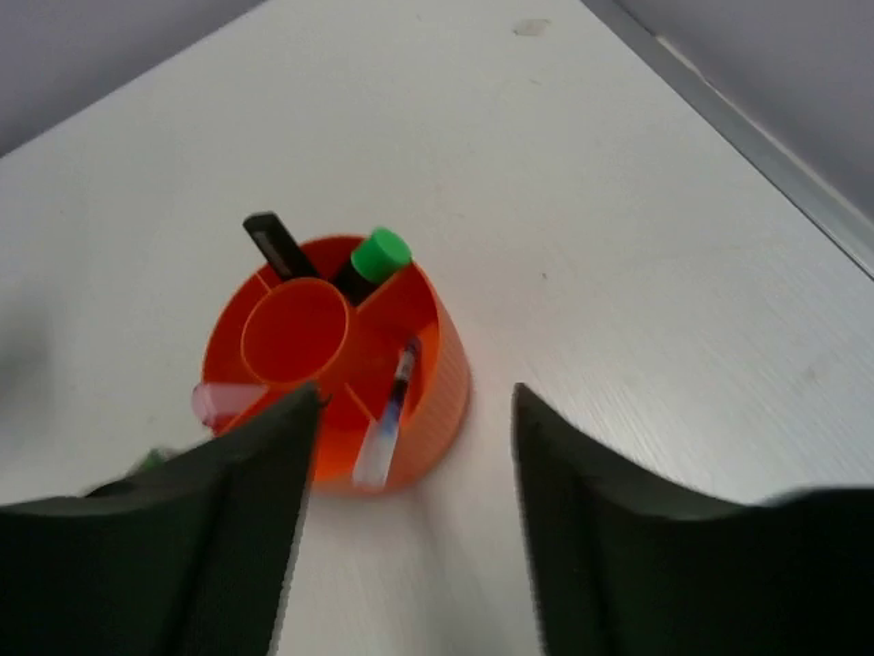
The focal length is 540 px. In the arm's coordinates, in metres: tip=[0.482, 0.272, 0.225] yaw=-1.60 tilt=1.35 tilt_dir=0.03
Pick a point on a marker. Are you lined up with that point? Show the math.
Marker: pixel (376, 258)
Spot straight below the gripper: (514, 506)
Error right in the picture: about -0.056 m
Error up in the picture: about 0.120 m
Picture right, in the arm's axes = (cos(yaw), sin(yaw)) = (cos(-1.60), sin(-1.60)) = (-0.029, -1.000)
Picture up, in the arm's axes = (-sin(yaw), cos(yaw)) = (1.000, -0.029)
Move = error right * picture right + error up * picture up = -0.056 * (-0.029, -1.000) + 0.120 * (1.000, -0.029) = (0.122, 0.053) m
New position = tip + move = (0.482, 0.272) + (0.122, 0.053) = (0.604, 0.325) m
Length of the move = sqrt(0.122^2 + 0.053^2) = 0.133 m
Lined up (within 0.02 m)? 0.133 >= 0.02, so no
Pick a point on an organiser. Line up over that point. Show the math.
Organiser: pixel (451, 387)
Spot straight below the gripper: (514, 506)
Error right in the picture: about -0.024 m
Error up in the picture: about 0.057 m
Picture right, in the arm's axes = (cos(yaw), sin(yaw)) = (cos(-1.60), sin(-1.60)) = (-0.029, -1.000)
Picture up, in the arm's axes = (-sin(yaw), cos(yaw)) = (1.000, -0.029)
Move = error right * picture right + error up * picture up = -0.024 * (-0.029, -1.000) + 0.057 * (1.000, -0.029) = (0.058, 0.022) m
New position = tip + move = (0.482, 0.272) + (0.058, 0.022) = (0.540, 0.294) m
Length of the move = sqrt(0.058^2 + 0.022^2) = 0.062 m
Lined up before moving (within 0.02 m)? 0.062 >= 0.02, so no
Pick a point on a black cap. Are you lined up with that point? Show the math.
Black cap: pixel (275, 243)
Spot straight below the gripper: (514, 506)
Error right in the picture: about -0.114 m
Error up in the picture: about 0.132 m
Picture right, in the arm's axes = (cos(yaw), sin(yaw)) = (cos(-1.60), sin(-1.60)) = (-0.029, -1.000)
Picture up, in the arm's axes = (-sin(yaw), cos(yaw)) = (1.000, -0.029)
Move = error right * picture right + error up * picture up = -0.114 * (-0.029, -1.000) + 0.132 * (1.000, -0.029) = (0.135, 0.110) m
New position = tip + move = (0.482, 0.272) + (0.135, 0.110) = (0.617, 0.382) m
Length of the move = sqrt(0.135^2 + 0.110^2) = 0.174 m
Lined up (within 0.02 m)? 0.174 >= 0.02, so no
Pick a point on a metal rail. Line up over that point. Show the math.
Metal rail: pixel (765, 151)
Spot straight below the gripper: (514, 506)
Error right in the picture: about 0.196 m
Error up in the picture: about 0.237 m
Picture right, in the arm's axes = (cos(yaw), sin(yaw)) = (cos(-1.60), sin(-1.60)) = (-0.029, -1.000)
Picture up, in the arm's axes = (-sin(yaw), cos(yaw)) = (1.000, -0.029)
Move = error right * picture right + error up * picture up = 0.196 * (-0.029, -1.000) + 0.237 * (1.000, -0.029) = (0.231, -0.203) m
New position = tip + move = (0.482, 0.272) + (0.231, -0.203) = (0.713, 0.069) m
Length of the move = sqrt(0.231^2 + (-0.203)^2) = 0.308 m
Lined up before moving (within 0.02 m)? 0.308 >= 0.02, so no
